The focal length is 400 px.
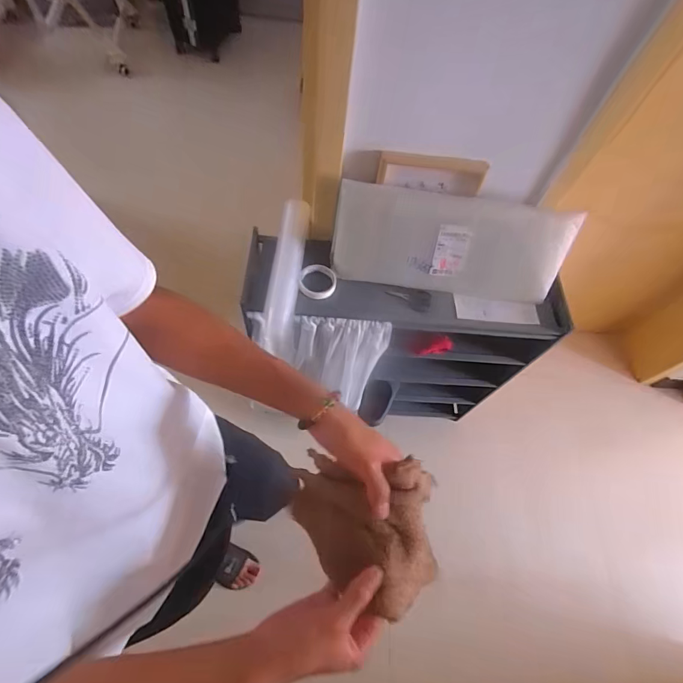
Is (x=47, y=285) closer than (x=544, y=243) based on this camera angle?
Yes

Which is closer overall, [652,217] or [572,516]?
[652,217]

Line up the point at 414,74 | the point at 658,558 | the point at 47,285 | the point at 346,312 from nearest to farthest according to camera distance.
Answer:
the point at 47,285 < the point at 346,312 < the point at 414,74 < the point at 658,558

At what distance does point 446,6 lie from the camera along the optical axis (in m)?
0.853

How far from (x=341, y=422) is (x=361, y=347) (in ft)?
1.983

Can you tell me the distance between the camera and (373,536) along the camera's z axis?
422 mm

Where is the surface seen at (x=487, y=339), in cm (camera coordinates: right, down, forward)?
(37.8, -0.5, 102.4)

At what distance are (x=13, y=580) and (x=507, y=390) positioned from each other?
2048 mm

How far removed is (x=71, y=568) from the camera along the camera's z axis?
0.351 m

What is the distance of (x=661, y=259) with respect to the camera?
153.3 centimetres

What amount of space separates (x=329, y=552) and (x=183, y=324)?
29.7cm

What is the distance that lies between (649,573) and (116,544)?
230.6cm

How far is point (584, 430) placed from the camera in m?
1.953

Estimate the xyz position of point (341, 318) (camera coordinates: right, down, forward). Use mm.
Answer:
(-1, -54, 932)

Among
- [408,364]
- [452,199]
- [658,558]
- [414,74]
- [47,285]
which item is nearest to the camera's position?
[47,285]

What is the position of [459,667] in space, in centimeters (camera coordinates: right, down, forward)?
(54.9, 151.5, 184.4)

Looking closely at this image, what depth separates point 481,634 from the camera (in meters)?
1.938

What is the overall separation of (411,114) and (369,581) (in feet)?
4.148

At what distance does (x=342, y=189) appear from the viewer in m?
0.847

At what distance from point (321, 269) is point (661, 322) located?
5.355ft

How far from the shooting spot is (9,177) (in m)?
0.222

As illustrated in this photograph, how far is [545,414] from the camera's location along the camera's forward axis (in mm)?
1961
